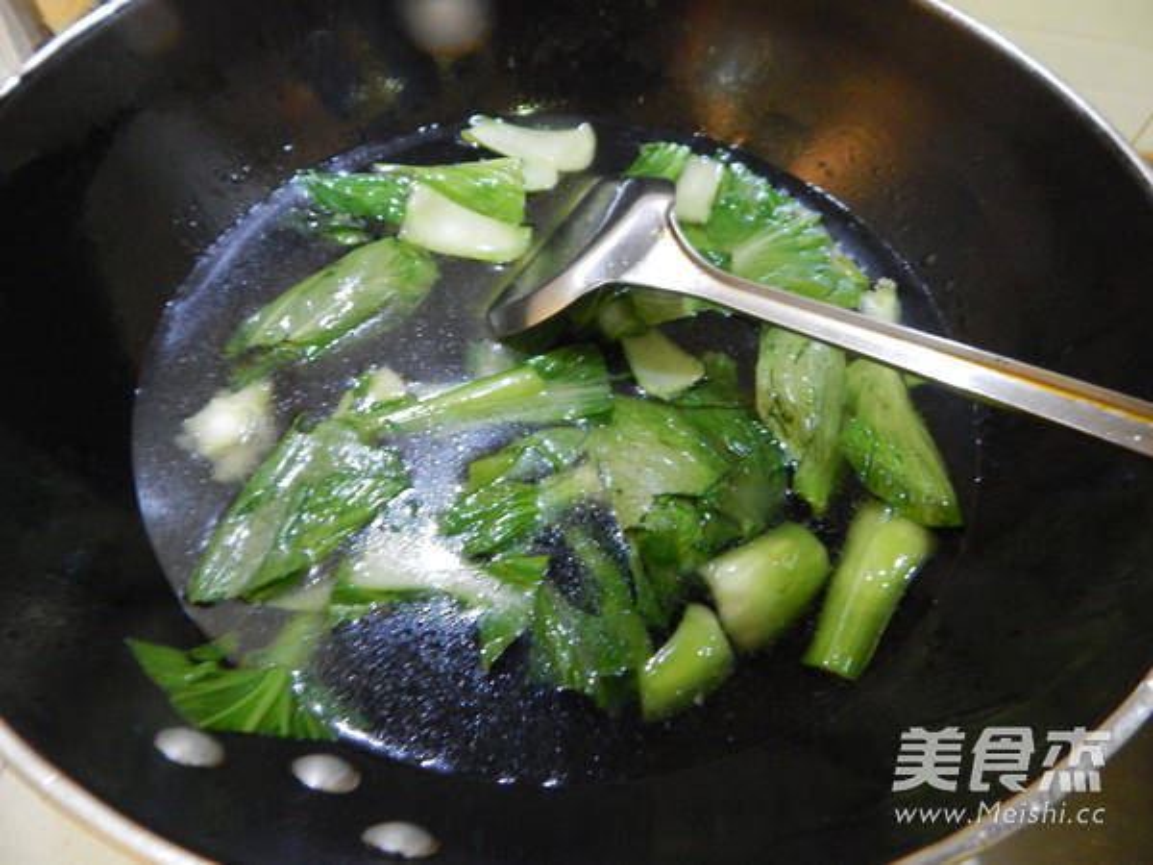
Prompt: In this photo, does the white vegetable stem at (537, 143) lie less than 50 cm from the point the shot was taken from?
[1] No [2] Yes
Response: [2] Yes

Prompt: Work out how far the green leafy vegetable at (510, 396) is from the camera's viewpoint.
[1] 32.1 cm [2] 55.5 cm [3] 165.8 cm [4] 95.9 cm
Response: [1] 32.1 cm

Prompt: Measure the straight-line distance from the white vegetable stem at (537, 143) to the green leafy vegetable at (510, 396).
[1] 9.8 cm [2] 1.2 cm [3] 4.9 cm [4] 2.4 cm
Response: [1] 9.8 cm

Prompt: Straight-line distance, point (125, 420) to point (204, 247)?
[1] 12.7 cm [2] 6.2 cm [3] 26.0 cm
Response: [2] 6.2 cm

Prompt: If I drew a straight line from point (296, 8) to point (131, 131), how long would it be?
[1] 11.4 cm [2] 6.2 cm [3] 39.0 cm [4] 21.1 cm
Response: [2] 6.2 cm

